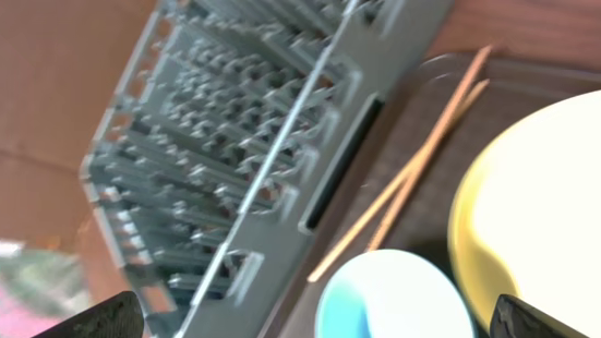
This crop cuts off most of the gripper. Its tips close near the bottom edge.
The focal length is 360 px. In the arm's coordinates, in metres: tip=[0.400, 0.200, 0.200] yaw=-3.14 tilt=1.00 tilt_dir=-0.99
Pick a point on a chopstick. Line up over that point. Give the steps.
Chopstick: pixel (476, 92)
Where the gripper would land: (503, 325)
Offset right in the picture ≈ 0.009 m, after correcting for the viewing angle (in raw pixels, the point is left of the landing spot)
Offset up in the picture ≈ 0.181 m
Picture right, in the arm's axes = (cos(yaw), sin(yaw)) = (cos(-3.14), sin(-3.14)) = (-1.000, -0.002)
Picture up, in the arm's axes = (-sin(yaw), cos(yaw)) = (0.002, -1.000)
Move = offset right × picture right + offset up × picture up = 0.009 × (-1.000, -0.002) + 0.181 × (0.002, -1.000) = (-0.009, -0.181) m
New position = tip + move = (0.400, 0.200) + (-0.009, -0.181) = (0.391, 0.019) m
Distance to move = √((-0.009)² + (-0.181)²) = 0.181 m
Lined up before moving (within 0.02 m)? 0.181 ≥ 0.02, so no
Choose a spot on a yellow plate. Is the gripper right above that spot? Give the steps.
Yellow plate: pixel (556, 227)
Where the gripper would land: (503, 325)
Offset right in the picture ≈ 0.042 m
Offset up in the picture ≈ 0.061 m
Picture right, in the arm's axes = (cos(yaw), sin(yaw)) = (cos(-3.14), sin(-3.14)) = (-1.000, -0.002)
Picture up, in the arm's axes = (-sin(yaw), cos(yaw)) = (0.002, -1.000)
Move = offset right × picture right + offset up × picture up = 0.042 × (-1.000, -0.002) + 0.061 × (0.002, -1.000) = (-0.042, -0.061) m
New position = tip + move = (0.400, 0.200) + (-0.042, -0.061) = (0.358, 0.139) m
Distance to move = √((-0.042)² + (-0.061)²) = 0.074 m
Lined up (within 0.02 m)? 0.074 ≥ 0.02, so no
